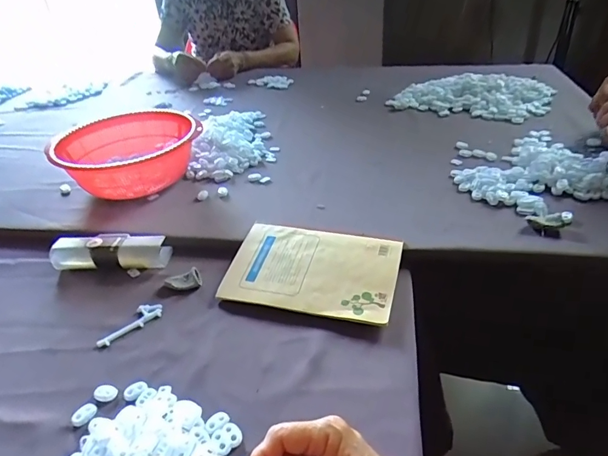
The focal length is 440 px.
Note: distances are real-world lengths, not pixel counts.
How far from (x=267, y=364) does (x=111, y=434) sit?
154 mm

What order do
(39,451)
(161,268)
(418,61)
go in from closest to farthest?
1. (39,451)
2. (161,268)
3. (418,61)

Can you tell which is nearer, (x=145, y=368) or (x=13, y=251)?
(x=145, y=368)

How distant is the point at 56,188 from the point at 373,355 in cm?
65.0

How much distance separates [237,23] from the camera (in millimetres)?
1593

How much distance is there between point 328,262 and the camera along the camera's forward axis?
21.69 inches

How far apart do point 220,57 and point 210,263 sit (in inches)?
37.94

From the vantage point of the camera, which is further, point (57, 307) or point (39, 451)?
point (57, 307)

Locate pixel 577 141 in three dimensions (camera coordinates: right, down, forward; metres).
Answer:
(0.507, -0.160, 0.812)

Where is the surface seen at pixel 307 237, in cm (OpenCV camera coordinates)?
(0.4, 1.3, 59.3)

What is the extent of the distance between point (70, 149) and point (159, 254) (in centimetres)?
32.1

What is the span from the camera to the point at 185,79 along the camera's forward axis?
1.364m

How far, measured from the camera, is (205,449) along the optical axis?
0.374m

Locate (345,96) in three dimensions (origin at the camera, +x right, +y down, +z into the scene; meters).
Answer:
(0.106, -0.339, 1.126)

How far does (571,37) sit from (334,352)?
8.191 feet

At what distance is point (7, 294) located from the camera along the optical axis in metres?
0.586

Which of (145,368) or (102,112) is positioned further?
(102,112)

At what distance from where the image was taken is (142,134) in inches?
32.83

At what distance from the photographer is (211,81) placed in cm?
130.5

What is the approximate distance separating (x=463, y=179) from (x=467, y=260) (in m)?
0.181

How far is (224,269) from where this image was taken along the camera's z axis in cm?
59.0

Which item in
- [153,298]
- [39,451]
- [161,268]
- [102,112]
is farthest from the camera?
[102,112]

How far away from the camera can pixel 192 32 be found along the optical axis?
160.4cm
